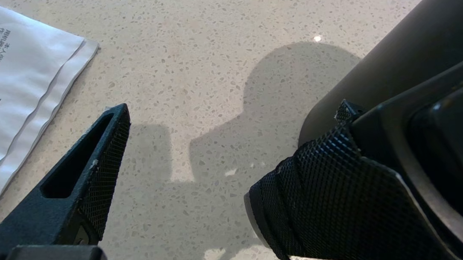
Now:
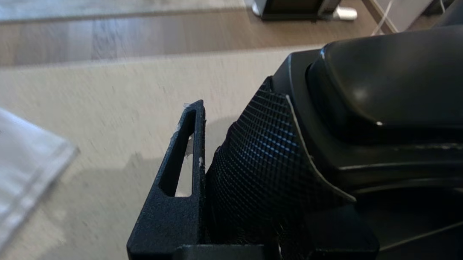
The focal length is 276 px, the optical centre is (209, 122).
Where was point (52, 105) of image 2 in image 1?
[64, 3]
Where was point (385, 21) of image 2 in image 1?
out of view
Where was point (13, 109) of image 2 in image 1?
[21, 10]
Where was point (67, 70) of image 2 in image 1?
out of view
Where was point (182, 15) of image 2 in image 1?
out of view
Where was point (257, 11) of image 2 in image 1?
out of view
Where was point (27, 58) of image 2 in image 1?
hidden
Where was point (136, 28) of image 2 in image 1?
out of view
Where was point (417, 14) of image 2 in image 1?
out of view
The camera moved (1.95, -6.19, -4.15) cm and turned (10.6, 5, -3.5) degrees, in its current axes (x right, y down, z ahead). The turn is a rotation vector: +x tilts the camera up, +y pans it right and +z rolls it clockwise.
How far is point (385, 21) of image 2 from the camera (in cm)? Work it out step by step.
In image 1: out of view, so can't triangulate
Depth ≈ 169.4 cm
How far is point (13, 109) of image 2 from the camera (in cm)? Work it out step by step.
In image 1: (21, 10)
Lens distortion: small
Corrected for the turn = (21, 10) rotated by (-10.6, -5, 3.5) degrees = (2, 49)
Disparity in y = 49 - 109 = -60 px
Pixels from centre = 49 - 122 = -73 px
Depth = (focal length * move down - pixels from centre * move ahead) / disparity = (276 * (-6.19) - (-73) * (-4.15)) / (-60) = (-1708.44 - 302.95) / (-60) = -2011.39 / (-60) = 33.5 cm
